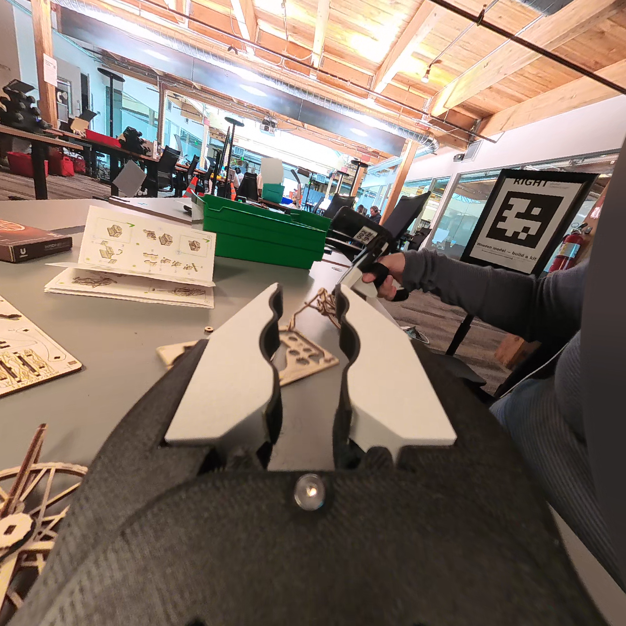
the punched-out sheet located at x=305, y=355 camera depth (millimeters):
297
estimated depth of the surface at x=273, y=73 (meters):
4.83
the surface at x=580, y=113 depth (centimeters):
349
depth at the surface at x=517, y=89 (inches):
162
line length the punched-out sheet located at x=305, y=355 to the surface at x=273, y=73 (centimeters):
639
